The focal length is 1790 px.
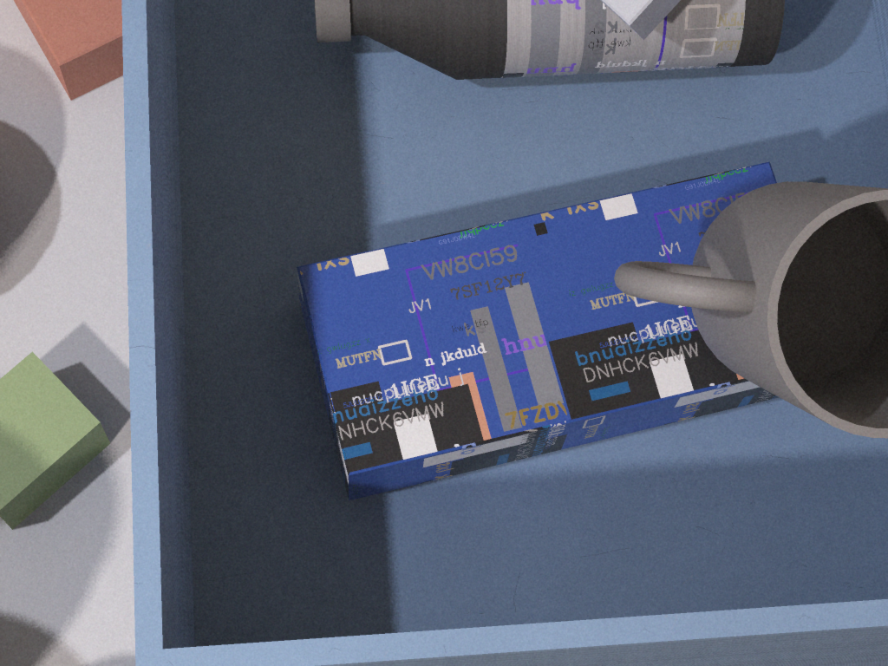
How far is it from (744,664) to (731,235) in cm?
14.2

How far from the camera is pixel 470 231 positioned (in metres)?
0.65

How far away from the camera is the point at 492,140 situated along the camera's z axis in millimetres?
708

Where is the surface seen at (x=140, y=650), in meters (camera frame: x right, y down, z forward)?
(-0.088, 0.092, 0.521)

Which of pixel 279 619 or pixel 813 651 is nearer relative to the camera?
pixel 813 651

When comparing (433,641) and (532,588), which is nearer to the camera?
(433,641)

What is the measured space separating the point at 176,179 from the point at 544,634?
0.810 feet

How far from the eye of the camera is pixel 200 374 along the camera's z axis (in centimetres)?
67.1

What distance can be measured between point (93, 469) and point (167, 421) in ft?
0.30

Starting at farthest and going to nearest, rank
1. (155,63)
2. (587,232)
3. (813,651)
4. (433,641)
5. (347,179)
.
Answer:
(347,179) → (587,232) → (155,63) → (813,651) → (433,641)

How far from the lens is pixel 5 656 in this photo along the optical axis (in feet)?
2.09

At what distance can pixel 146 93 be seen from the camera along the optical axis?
0.58 m

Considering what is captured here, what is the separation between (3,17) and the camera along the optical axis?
2.360 feet

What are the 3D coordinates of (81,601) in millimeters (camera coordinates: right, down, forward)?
(-131, 97, 644)

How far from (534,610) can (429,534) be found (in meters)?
0.05

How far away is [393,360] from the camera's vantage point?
0.64 metres

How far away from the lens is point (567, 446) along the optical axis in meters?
0.67
